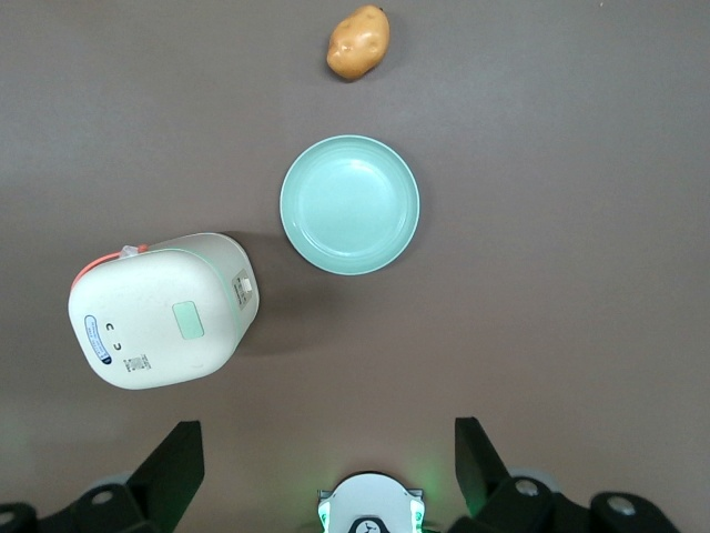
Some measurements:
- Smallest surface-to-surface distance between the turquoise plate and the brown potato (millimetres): 70
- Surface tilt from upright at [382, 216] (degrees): 86
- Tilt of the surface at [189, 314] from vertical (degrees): 83
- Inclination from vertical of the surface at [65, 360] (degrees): 90
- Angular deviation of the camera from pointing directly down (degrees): 15
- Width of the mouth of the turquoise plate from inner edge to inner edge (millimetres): 184
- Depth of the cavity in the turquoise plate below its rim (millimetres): 15
